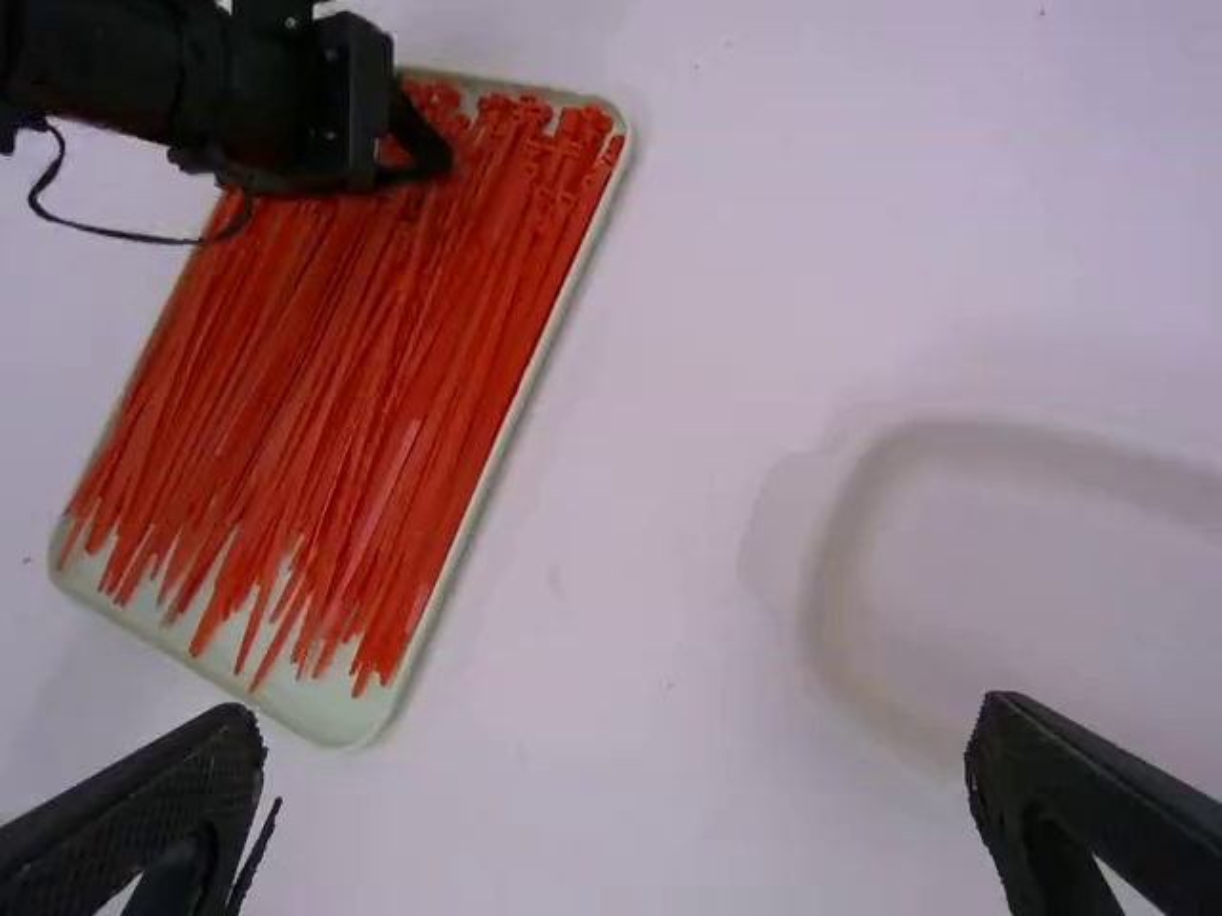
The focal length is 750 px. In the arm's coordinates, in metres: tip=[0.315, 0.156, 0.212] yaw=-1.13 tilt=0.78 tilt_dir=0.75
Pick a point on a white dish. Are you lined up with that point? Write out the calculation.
White dish: at (1012, 575)
Spot straight below the gripper: (785, 699)
Offset right in the picture ≈ 0.096 m
Offset up in the picture ≈ 0.049 m
Picture right, in the arm's axes = (cos(yaw), sin(yaw)) = (cos(-1.13), sin(-1.13)) = (0.427, -0.904)
Picture up, in the arm's axes = (-sin(yaw), cos(yaw)) = (0.904, 0.427)
Move = offset right * picture right + offset up * picture up = 0.096 * (0.427, -0.904) + 0.049 * (0.904, 0.427) = (0.085, -0.066) m
New position = tip + move = (0.315, 0.156) + (0.085, -0.066) = (0.400, 0.090) m
Distance to move = sqrt(0.085^2 + (-0.066)^2) = 0.108 m
Lined up (within 0.02 m)? 0.108 >= 0.02, so no
